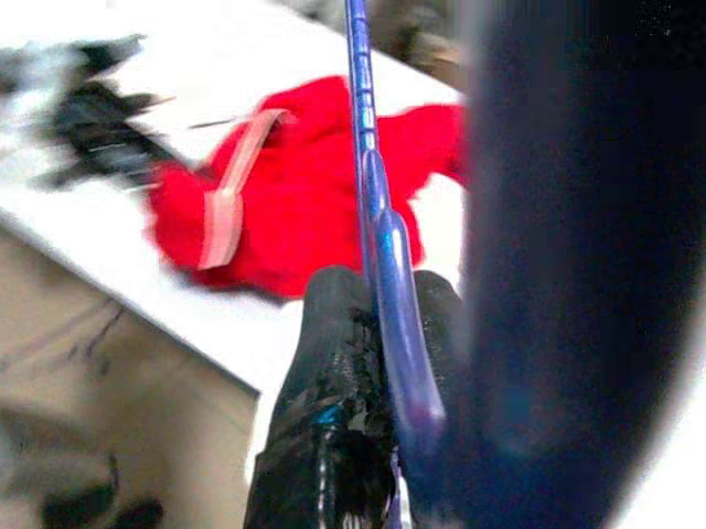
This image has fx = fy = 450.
<question>From where this photo was taken, how far away is the surface at (496, 291)?
(a) 11.0 centimetres
(b) 17.9 centimetres
(c) 4.2 centimetres
(d) 6.8 centimetres</question>
<answer>d</answer>
<question>Camera distance of the surface at (600, 467)?
(a) 10.0 centimetres
(b) 3.5 centimetres
(c) 5.9 centimetres
(d) 16.9 centimetres</question>
<answer>c</answer>
<question>Distance between the surface at (439, 174) and the surface at (600, 467) please
(a) 24.0 centimetres
(b) 51.0 centimetres</question>
<answer>b</answer>
<question>For this photo, is the surface at (645, 420) or the surface at (278, 112) closer to the camera?
(a) the surface at (278, 112)
(b) the surface at (645, 420)</question>
<answer>b</answer>
<question>Say the depth of the surface at (236, 143).
(a) 82.3 centimetres
(b) 42.3 centimetres</question>
<answer>b</answer>
<question>Estimate the camera's range to the surface at (439, 174).
(a) 105.8 centimetres
(b) 54.6 centimetres</question>
<answer>b</answer>
<question>Distance of the surface at (464, 452) from the lens?
(a) 6.1 centimetres
(b) 4.0 centimetres
(c) 2.7 centimetres
(d) 1.8 centimetres</question>
<answer>a</answer>
<question>Estimate the true distance between the surface at (236, 143) and the surface at (464, 452).
(a) 61.0 centimetres
(b) 40.7 centimetres</question>
<answer>b</answer>
